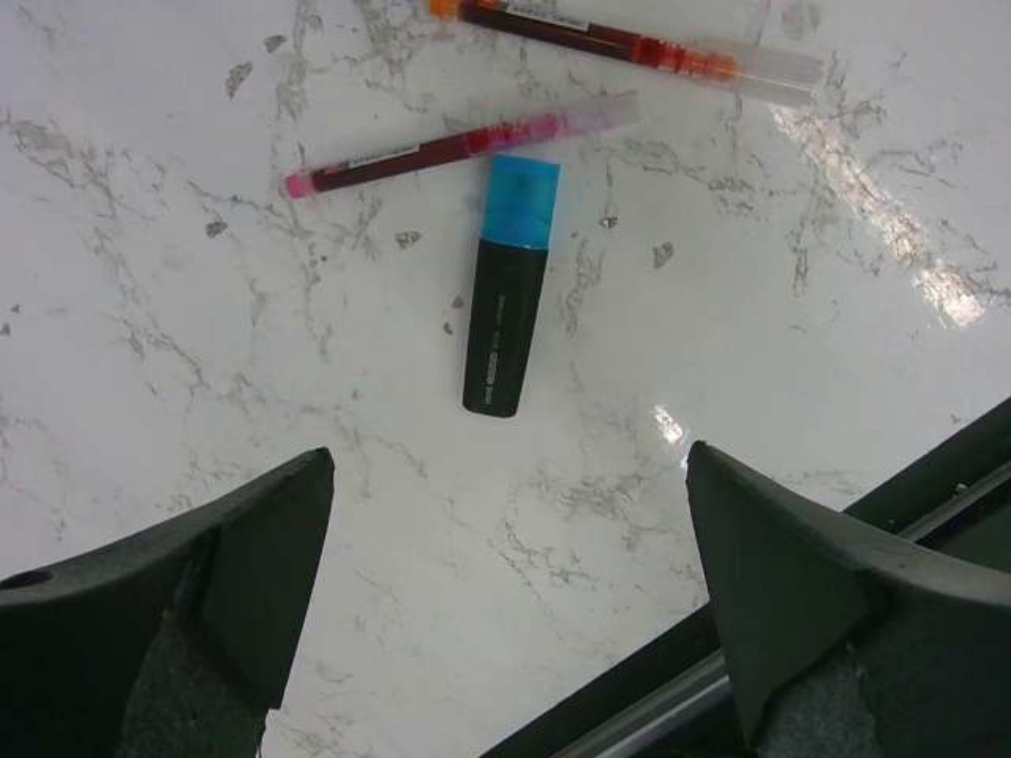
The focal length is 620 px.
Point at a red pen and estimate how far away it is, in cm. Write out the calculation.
Location: (597, 114)
Edges: (286, 186), (637, 105)
Span in pixels = sqrt((637 - 286)^2 + (186 - 105)^2) = 360 px
Actual span: about 14.1 cm
Distance = focal length * actual span / span in pixels = 620 * 14.1 / 360 = 24.3 cm
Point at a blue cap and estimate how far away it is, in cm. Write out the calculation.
Location: (525, 185)
Edges: (514, 247), (527, 159)
Span in pixels = sqrt((527 - 514)^2 + (247 - 159)^2) = 89 px
Actual span: about 3.2 cm
Distance = focal length * actual span / span in pixels = 620 * 3.2 / 89 = 22.3 cm
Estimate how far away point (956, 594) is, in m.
0.060
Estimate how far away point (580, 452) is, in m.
0.279
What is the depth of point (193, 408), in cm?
29.6
